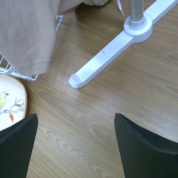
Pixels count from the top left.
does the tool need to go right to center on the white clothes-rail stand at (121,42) Yes
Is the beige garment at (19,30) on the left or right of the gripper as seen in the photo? left
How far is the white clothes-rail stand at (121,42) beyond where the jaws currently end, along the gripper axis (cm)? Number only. 22.0
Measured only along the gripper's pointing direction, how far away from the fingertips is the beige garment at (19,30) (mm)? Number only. 118
